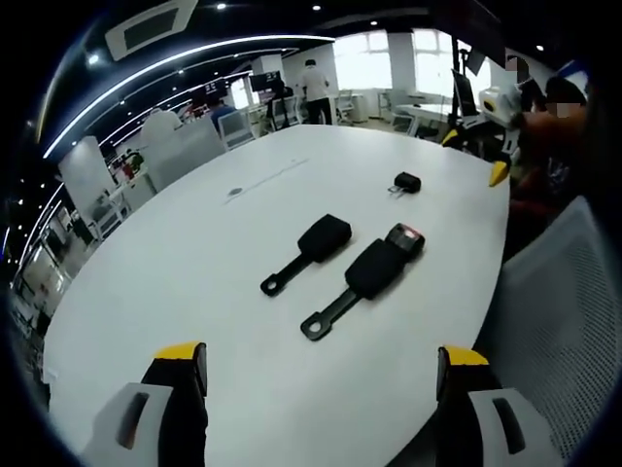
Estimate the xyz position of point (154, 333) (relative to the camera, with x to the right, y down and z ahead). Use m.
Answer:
(-0.270, 0.137, 0.232)

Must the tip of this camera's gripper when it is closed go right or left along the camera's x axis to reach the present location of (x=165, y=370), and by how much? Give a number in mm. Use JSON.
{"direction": "left", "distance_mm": 75}

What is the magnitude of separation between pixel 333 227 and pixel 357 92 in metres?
4.33

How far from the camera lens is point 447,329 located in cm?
19.2

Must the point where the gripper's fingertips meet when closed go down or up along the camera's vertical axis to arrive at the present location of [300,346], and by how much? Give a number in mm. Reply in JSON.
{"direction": "down", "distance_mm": 51}

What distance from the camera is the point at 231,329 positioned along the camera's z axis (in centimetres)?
23.4

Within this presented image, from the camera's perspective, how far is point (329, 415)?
152 mm

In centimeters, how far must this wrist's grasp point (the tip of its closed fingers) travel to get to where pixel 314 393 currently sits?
10.5

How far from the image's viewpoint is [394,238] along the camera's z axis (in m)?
0.27

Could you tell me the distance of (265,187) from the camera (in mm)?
485

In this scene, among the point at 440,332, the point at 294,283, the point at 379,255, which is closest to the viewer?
the point at 440,332

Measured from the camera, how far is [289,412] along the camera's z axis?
0.16 meters

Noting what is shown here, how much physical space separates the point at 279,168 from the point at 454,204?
468 mm

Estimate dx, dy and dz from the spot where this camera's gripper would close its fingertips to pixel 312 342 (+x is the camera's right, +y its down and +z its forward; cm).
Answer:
(-1.2, 4.6, 9.7)

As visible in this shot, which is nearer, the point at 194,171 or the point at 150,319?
the point at 150,319

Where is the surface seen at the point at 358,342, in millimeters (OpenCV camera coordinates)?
(41, 102, 205)

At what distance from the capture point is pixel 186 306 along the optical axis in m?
0.26

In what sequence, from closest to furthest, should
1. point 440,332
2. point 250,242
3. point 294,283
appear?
1. point 440,332
2. point 294,283
3. point 250,242

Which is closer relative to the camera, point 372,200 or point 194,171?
point 372,200

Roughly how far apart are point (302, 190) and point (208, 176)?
45.5 cm

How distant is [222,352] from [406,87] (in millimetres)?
4189

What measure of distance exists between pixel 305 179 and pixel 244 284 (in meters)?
0.31

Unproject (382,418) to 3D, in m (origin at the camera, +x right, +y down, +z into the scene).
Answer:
(0.060, 0.164, 0.142)

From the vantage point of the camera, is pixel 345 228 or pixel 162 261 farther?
pixel 162 261

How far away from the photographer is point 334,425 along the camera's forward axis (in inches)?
5.68

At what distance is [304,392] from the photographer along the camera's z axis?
17.3cm

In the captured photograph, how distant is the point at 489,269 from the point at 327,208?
0.998 feet
